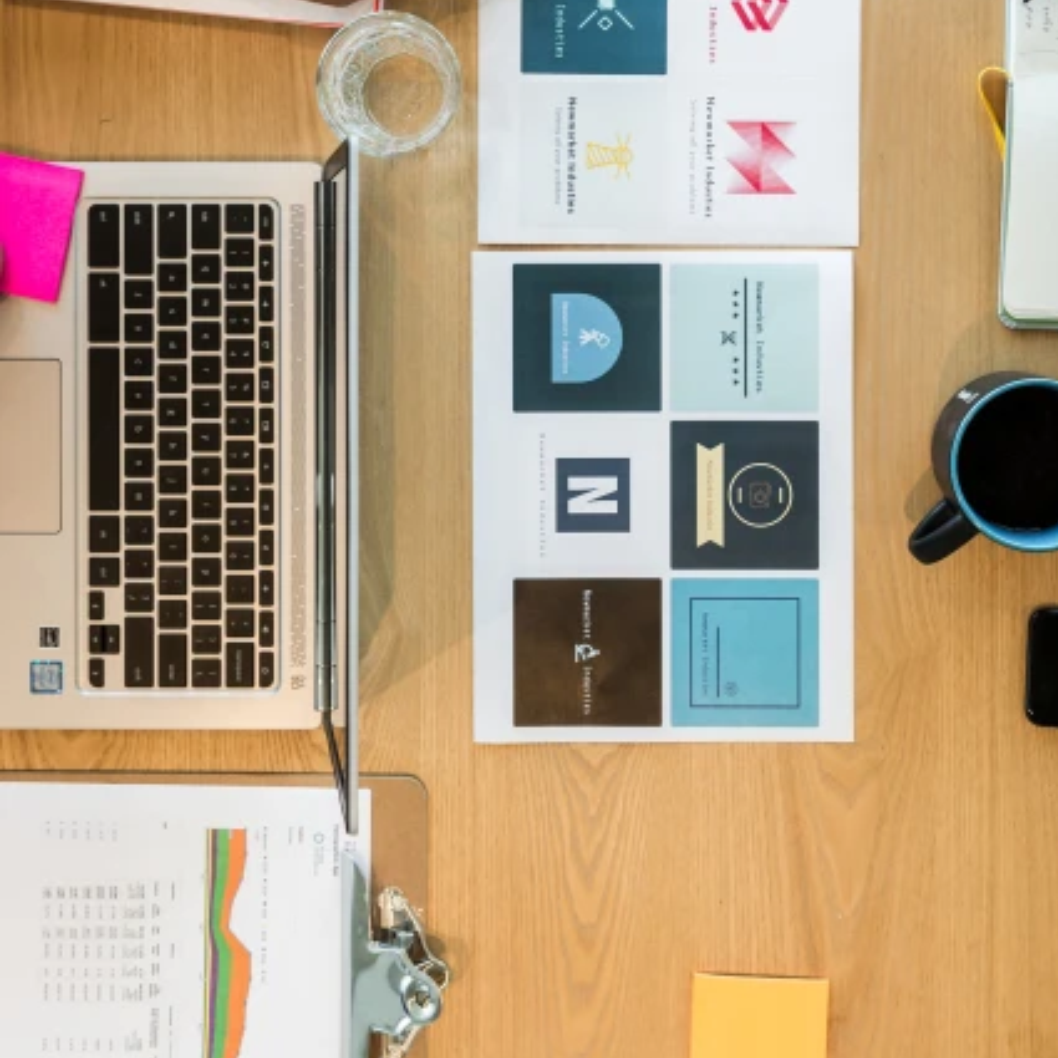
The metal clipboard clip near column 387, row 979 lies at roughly 110.7 cm from the camera.
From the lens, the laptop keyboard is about 110.4 cm away.
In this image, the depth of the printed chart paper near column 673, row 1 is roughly 110.3 cm.
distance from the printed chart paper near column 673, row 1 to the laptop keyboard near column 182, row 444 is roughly 36.8 cm
